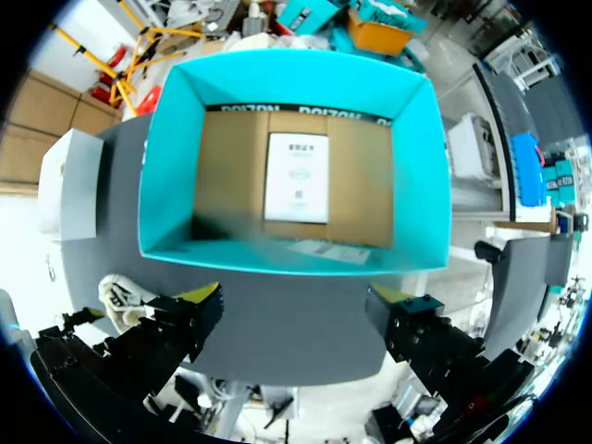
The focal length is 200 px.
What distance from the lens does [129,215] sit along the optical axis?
0.344 m

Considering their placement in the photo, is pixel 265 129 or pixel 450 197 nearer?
pixel 450 197

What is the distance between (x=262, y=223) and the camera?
13.73 inches

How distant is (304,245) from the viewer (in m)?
0.309

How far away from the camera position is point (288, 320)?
0.352 meters

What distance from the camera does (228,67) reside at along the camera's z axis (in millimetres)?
216

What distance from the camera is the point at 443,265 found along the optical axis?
19.8cm

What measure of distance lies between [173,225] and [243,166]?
0.164 metres

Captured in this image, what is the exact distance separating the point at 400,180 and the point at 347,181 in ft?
0.335

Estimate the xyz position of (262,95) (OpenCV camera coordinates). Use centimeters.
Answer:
(-6.0, -21.7, 29.2)

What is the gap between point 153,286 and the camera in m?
0.346

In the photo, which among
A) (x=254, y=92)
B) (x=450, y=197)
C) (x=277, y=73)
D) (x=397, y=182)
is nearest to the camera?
(x=450, y=197)

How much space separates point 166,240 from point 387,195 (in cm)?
39.1

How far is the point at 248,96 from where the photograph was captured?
0.967ft

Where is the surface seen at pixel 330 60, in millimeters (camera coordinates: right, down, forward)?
(48, -220, 203)

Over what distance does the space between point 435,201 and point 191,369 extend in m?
0.652

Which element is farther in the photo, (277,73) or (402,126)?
(402,126)

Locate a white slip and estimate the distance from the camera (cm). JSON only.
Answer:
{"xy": [297, 177], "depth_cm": 34.8}
